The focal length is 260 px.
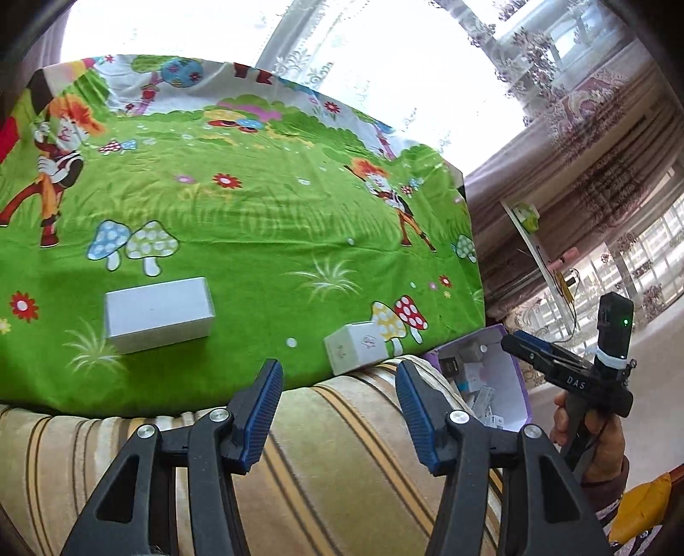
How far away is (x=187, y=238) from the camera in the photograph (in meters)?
0.237

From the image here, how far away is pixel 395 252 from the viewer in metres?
0.416

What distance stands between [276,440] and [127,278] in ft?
0.621

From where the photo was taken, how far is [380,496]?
0.129 m

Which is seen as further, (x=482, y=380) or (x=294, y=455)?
(x=482, y=380)

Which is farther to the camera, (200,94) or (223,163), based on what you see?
(200,94)

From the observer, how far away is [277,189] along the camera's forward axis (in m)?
0.346

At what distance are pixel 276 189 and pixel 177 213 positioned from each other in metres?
0.150

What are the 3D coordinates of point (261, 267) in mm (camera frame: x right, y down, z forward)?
(-81, -30, 272)

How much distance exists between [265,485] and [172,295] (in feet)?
0.472

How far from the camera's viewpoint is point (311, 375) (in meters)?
0.245

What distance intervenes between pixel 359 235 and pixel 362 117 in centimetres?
46.6

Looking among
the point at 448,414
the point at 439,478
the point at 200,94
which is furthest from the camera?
the point at 200,94

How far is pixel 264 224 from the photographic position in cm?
30.2

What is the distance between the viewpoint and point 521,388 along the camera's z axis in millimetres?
469

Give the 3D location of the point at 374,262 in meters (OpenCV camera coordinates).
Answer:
(0.053, -0.048, 0.377)

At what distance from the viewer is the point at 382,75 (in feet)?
1.810

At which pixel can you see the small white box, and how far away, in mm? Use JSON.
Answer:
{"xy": [357, 349], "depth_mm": 233}
